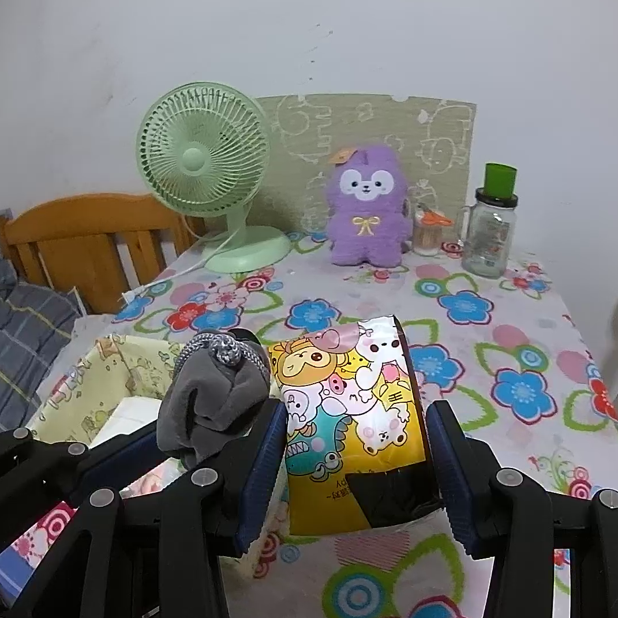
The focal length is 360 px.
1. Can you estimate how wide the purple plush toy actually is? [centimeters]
13.3
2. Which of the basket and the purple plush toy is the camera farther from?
purple plush toy
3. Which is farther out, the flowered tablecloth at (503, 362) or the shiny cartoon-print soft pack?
flowered tablecloth
